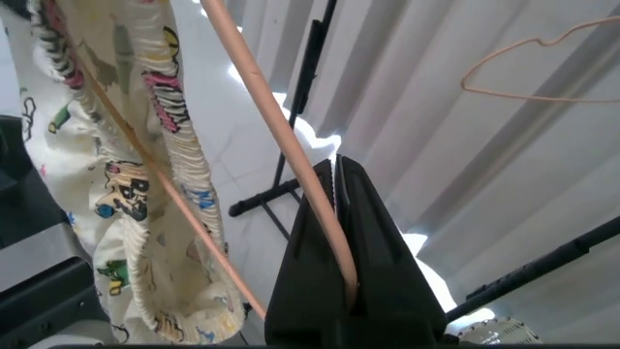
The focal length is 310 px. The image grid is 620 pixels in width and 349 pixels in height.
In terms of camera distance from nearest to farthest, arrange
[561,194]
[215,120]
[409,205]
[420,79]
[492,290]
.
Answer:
[492,290] → [561,194] → [420,79] → [409,205] → [215,120]

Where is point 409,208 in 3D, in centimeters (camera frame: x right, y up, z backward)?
(40.9, -14.1, -125.4)

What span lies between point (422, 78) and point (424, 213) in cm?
50.9

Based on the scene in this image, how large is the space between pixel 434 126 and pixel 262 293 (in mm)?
817

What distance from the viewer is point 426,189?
45.85 inches

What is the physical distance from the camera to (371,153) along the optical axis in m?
1.316

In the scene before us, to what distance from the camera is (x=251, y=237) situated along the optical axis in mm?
1174

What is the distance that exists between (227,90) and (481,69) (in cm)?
121.6

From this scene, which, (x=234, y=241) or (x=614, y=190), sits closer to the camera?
(x=614, y=190)

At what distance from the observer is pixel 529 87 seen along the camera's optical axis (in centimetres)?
82.6

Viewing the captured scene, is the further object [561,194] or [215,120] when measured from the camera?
[215,120]

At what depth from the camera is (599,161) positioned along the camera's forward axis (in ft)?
2.496

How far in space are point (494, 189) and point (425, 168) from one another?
0.240 metres

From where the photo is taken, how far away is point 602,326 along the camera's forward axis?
855 mm

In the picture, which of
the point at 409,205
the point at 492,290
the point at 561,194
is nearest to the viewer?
the point at 492,290

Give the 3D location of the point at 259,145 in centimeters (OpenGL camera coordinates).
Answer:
(-22.7, 13.1, -146.6)

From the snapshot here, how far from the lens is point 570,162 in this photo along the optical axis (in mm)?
804

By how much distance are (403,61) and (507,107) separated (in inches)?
14.82

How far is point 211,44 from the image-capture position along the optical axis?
187.5 centimetres

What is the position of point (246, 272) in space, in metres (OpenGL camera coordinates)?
(-0.212, -0.344, -1.083)

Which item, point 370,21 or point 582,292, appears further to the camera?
point 370,21

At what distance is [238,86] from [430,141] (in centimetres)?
105.9

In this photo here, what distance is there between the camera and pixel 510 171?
0.924 meters
